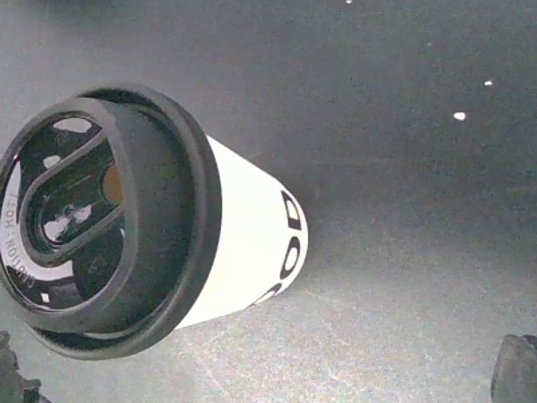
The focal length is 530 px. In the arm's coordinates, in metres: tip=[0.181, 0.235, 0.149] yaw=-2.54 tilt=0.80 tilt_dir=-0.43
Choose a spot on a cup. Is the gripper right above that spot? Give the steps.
Cup: at (134, 230)
Going straight down, the gripper lands at: (414, 323)
Offset right in the picture ≈ -0.046 m
Offset up in the picture ≈ 0.029 m
Picture right, in the arm's axes = (cos(yaw), sin(yaw)) = (cos(-2.54), sin(-2.54)) = (-0.824, -0.566)
Picture up, in the arm's axes = (-sin(yaw), cos(yaw)) = (0.566, -0.824)
Move = offset right · picture right + offset up · picture up = -0.046 · (-0.824, -0.566) + 0.029 · (0.566, -0.824) = (0.054, 0.002) m
Goal = tip + move = (0.181, 0.235) + (0.054, 0.002) = (0.235, 0.237) m
Length of the move = √(0.054² + 0.002²) = 0.054 m
Lined up (within 0.02 m)? 0.054 ≥ 0.02, so no
